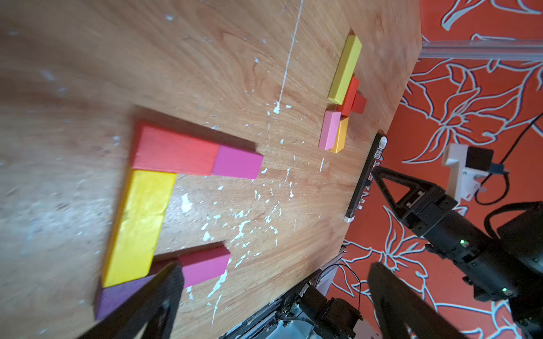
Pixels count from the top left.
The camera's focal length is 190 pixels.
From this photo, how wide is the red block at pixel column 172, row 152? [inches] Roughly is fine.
1 in
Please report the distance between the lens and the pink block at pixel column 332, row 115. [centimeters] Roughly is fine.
30 cm
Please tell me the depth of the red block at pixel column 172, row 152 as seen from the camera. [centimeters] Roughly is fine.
14 cm
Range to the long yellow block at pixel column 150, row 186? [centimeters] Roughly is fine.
14 cm
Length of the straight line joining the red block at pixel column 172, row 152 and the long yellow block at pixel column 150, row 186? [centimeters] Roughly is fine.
3 cm
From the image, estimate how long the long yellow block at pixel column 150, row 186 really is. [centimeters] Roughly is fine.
9 cm
